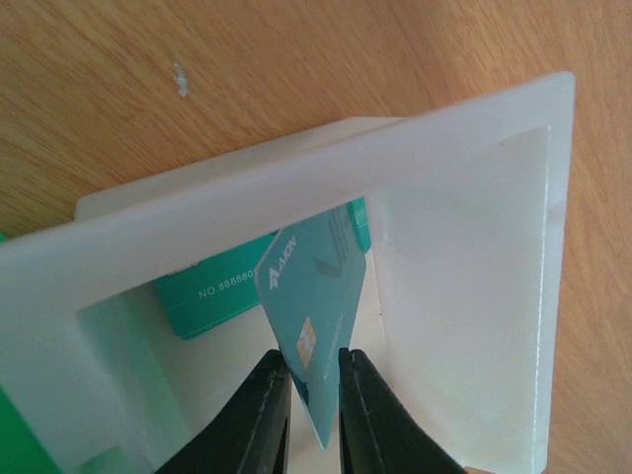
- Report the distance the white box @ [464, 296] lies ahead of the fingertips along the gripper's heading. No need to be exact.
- 4 cm
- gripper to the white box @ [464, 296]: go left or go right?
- right
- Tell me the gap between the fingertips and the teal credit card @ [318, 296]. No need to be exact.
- 2 cm
